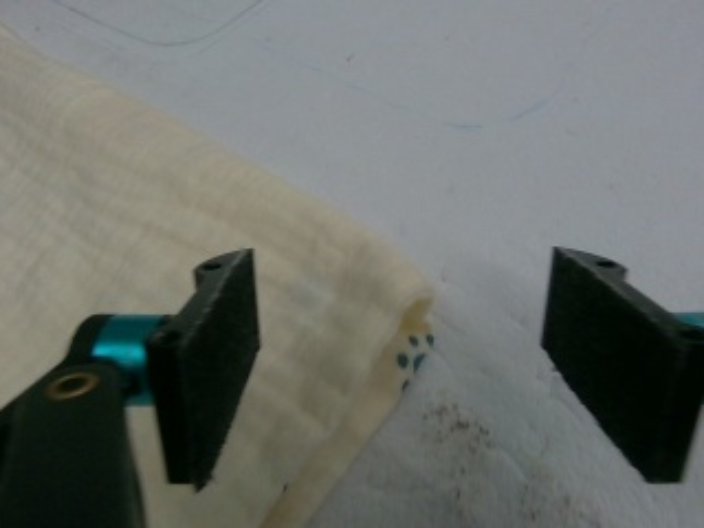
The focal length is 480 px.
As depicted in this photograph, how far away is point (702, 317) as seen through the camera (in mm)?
76

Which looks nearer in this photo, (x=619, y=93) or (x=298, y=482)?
(x=298, y=482)

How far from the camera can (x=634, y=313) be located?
73 millimetres

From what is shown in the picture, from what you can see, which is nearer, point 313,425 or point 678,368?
point 678,368

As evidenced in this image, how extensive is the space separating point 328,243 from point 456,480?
0.208 ft

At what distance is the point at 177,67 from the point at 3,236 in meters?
0.092

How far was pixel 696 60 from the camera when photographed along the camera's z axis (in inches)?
6.93

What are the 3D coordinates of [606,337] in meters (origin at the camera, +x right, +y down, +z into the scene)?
(0.043, 0.012, 0.080)

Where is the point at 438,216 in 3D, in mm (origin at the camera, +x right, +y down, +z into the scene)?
(27, -15, 149)

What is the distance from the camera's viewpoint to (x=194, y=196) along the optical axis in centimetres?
15.0

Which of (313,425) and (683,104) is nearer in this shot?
(313,425)

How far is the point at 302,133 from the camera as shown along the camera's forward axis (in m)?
0.171

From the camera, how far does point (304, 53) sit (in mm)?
193

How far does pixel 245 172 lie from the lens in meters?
0.143

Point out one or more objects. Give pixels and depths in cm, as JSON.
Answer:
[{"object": "cloth", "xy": [51, 188], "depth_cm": 16.7}]

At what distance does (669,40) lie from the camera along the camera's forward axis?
182 millimetres

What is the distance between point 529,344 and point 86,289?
13.0 cm

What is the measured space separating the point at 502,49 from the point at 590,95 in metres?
0.039
